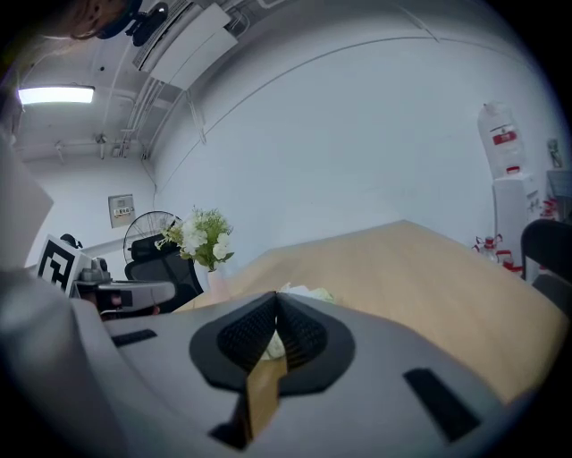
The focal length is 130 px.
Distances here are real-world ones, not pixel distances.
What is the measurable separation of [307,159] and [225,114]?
0.978 m

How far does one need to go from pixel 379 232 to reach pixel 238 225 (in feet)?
3.547

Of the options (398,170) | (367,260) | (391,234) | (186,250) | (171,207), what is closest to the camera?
(186,250)

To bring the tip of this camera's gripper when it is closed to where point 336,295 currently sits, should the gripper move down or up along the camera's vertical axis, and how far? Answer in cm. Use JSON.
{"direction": "down", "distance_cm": 11.5}

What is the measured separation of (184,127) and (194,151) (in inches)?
20.03

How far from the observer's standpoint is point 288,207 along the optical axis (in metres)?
0.964

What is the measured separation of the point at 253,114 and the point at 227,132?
0.306m

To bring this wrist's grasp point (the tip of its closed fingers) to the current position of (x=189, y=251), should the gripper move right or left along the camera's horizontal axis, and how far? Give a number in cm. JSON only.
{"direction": "left", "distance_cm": 24.4}

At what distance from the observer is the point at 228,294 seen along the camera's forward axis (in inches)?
16.13

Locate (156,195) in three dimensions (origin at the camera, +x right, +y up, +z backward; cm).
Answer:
(-224.0, 57.9, -188.3)

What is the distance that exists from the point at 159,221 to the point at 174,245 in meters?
0.410

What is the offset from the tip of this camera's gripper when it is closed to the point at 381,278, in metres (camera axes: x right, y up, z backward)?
(0.262, -0.078, -0.180)

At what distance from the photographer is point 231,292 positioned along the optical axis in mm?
479

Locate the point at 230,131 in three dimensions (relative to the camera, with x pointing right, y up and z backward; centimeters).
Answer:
(-46.6, 87.3, -103.8)

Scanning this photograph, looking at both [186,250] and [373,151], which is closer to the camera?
[186,250]

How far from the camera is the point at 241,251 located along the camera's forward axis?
49.37 inches

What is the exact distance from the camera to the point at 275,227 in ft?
3.413

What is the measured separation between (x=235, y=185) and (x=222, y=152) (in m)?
0.364

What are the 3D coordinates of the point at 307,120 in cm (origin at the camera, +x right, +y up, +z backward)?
(18.1, 73.1, -76.9)

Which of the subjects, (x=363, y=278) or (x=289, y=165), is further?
(x=289, y=165)

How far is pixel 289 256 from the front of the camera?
2.436ft

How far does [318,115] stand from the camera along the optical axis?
2.407ft

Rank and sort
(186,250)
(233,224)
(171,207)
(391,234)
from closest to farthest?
(186,250), (391,234), (233,224), (171,207)

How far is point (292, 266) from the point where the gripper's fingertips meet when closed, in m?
0.495

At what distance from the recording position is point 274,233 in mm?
1056

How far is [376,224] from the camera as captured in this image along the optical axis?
72.8 cm

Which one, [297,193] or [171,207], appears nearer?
[297,193]
